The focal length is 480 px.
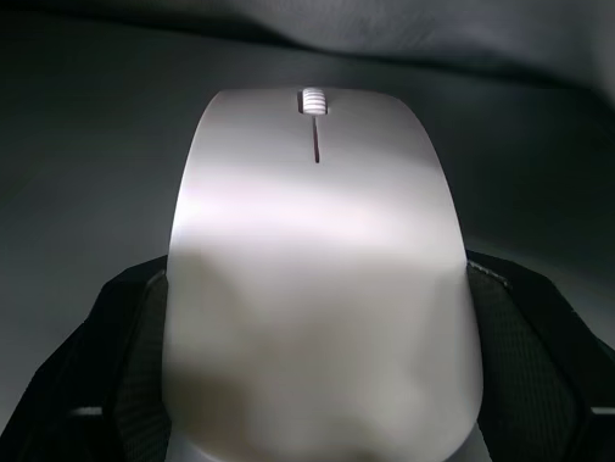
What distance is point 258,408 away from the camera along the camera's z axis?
0.074 meters

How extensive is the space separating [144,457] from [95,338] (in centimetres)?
1.9

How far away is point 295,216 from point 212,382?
32 millimetres

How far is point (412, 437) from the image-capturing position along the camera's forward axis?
76 millimetres

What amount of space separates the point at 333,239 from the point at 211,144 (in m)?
0.036

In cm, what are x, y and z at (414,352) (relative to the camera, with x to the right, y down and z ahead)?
(1.8, 2.0, 8.0)

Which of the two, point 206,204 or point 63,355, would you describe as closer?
point 63,355

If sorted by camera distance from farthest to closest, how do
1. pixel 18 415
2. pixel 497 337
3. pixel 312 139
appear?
pixel 312 139 > pixel 497 337 > pixel 18 415

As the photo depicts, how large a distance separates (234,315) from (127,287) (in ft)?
0.059

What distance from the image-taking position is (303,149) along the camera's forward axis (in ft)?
0.332

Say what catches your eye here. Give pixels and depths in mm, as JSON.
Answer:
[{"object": "mouse", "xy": [319, 300], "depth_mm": 81}]

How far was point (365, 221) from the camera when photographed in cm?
8.8

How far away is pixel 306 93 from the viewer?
118mm

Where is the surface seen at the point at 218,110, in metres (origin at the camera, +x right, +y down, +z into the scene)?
(-0.022, -0.029, 0.113)

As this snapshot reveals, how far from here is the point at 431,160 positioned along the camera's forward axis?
106 millimetres

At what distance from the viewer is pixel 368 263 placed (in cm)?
8.3

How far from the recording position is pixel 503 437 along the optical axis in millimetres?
76

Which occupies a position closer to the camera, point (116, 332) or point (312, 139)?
point (116, 332)
